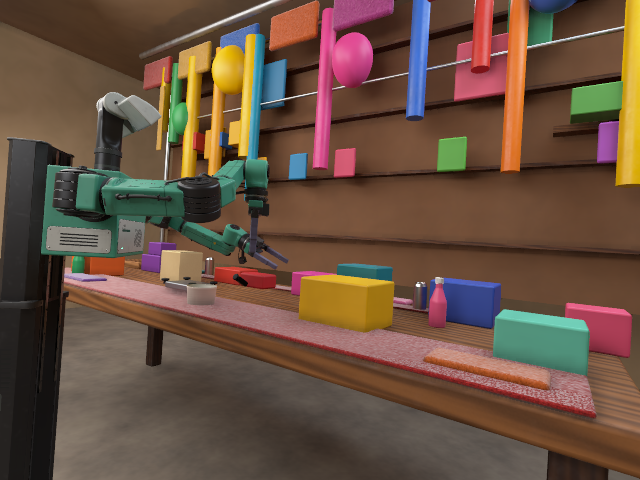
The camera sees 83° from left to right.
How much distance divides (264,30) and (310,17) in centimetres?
117.1

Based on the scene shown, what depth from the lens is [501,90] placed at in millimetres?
2235

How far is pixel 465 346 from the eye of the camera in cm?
102.6

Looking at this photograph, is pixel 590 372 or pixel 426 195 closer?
pixel 590 372

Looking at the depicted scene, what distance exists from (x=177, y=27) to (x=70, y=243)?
3.986 meters

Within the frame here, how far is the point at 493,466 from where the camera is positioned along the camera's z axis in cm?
181.5

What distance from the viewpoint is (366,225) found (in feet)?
9.528

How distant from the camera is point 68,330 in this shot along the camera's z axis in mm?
3727

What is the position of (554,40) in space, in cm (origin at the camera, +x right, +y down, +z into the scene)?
(145.5, -123.8, 225.1)

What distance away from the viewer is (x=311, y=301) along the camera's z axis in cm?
122.4

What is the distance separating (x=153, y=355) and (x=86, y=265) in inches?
42.27

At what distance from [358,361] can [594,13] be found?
2.568 metres

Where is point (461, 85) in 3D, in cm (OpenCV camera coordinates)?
(92.3, -100.8, 236.7)

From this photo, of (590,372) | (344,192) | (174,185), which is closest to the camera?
(174,185)

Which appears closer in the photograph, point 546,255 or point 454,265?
point 546,255

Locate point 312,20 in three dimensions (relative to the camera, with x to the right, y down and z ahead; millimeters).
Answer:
(-61, -1773, 2930)

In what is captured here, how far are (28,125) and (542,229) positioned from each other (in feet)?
17.740

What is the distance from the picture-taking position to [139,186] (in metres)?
0.761

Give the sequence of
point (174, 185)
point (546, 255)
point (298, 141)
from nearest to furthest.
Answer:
point (174, 185), point (546, 255), point (298, 141)

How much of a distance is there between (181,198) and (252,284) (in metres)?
0.823

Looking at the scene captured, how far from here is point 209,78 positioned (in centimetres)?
403.9

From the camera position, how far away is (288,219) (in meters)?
3.342

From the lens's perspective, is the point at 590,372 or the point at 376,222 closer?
the point at 590,372
